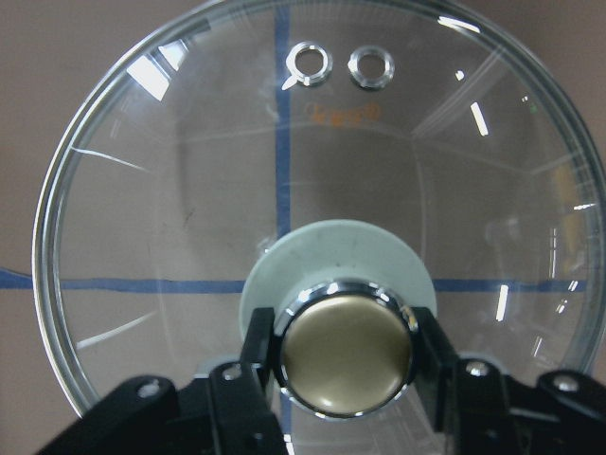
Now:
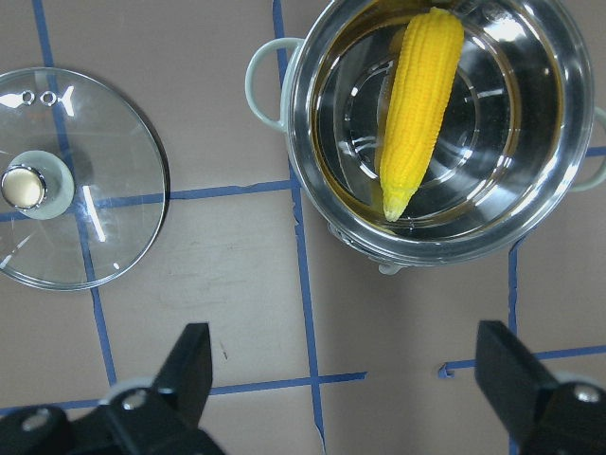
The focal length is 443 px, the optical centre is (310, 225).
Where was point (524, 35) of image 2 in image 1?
out of view
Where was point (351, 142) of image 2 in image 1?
out of view
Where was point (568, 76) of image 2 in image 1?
out of view
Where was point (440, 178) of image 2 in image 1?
out of view
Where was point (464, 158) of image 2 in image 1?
out of view
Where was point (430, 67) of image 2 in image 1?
out of view
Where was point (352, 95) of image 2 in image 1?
out of view
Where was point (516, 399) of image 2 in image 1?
on the gripper
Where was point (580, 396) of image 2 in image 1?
on the gripper
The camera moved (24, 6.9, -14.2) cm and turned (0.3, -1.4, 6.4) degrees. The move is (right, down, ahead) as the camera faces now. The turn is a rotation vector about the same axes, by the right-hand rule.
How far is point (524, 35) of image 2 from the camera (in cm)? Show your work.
Match in image 1: out of view, so can't triangulate
Depth by eye ~ 36.0 cm
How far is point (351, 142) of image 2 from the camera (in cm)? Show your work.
Match in image 1: out of view, so can't triangulate
Depth by eye ~ 44.0 cm
